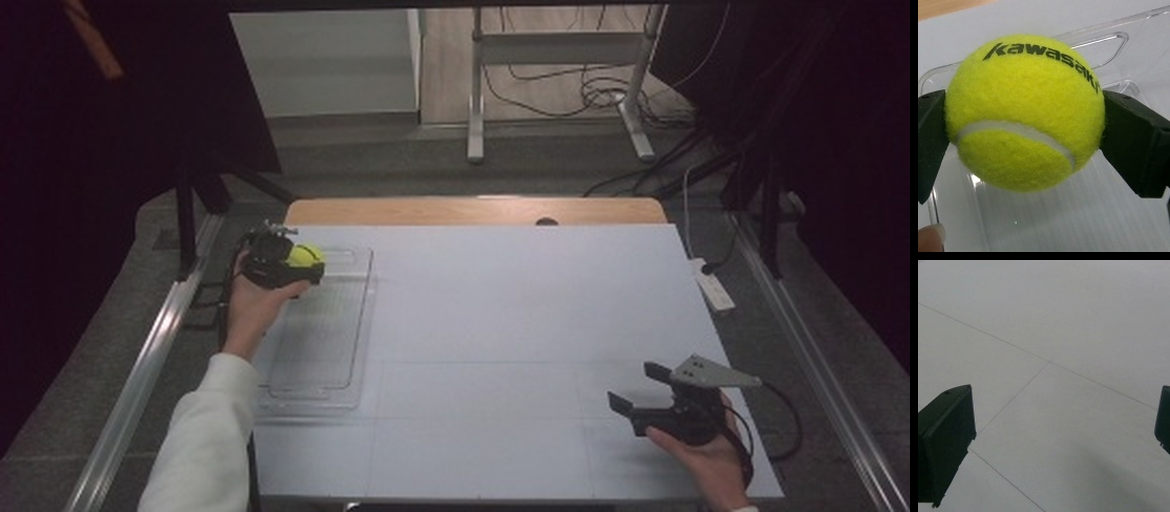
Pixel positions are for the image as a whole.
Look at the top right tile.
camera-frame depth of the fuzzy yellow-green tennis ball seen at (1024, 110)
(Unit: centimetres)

Roughly 8.1 centimetres

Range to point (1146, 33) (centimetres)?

Roughly 15.0 centimetres

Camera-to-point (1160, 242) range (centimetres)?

Roughly 15.8 centimetres

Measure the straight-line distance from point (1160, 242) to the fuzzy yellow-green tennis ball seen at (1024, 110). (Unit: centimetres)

Roughly 13.7 centimetres

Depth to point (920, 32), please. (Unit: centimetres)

Roughly 21.3 centimetres

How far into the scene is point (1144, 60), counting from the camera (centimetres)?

Roughly 19.3 centimetres

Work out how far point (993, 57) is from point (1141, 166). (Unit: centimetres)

Roughly 6.8 centimetres

